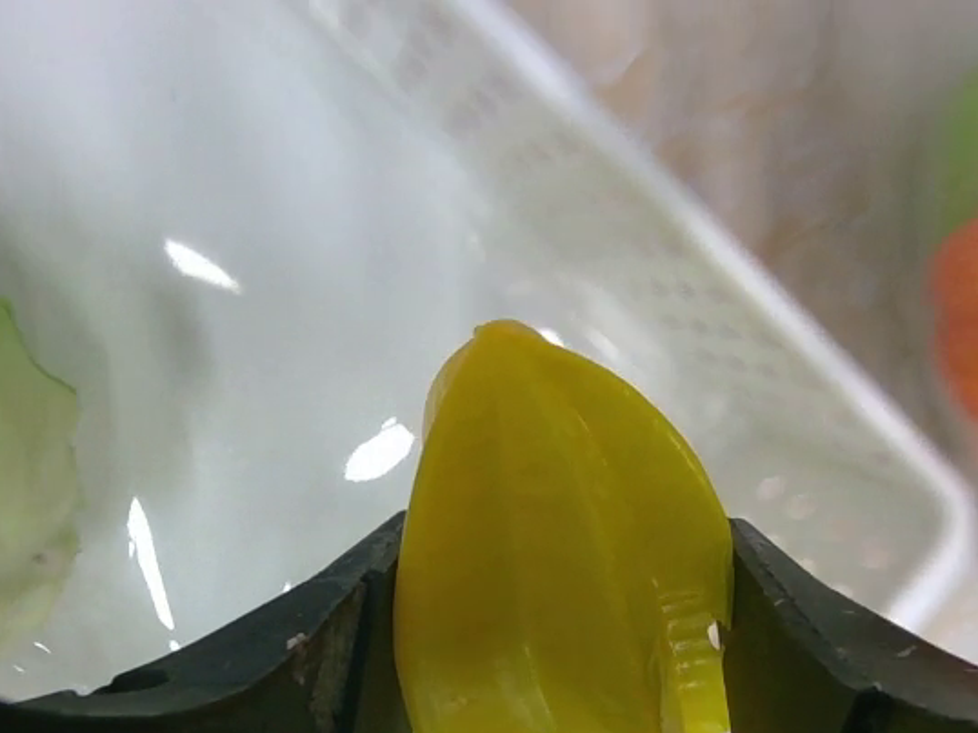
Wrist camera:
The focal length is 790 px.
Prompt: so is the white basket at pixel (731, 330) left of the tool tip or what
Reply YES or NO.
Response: NO.

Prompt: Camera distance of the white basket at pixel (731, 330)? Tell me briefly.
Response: Roughly 23.7 cm.

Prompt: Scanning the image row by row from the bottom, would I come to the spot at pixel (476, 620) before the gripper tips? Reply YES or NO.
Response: YES.

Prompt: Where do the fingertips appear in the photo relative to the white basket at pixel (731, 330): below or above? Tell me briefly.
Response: The fingertips appear below the white basket at pixel (731, 330) in the photo.

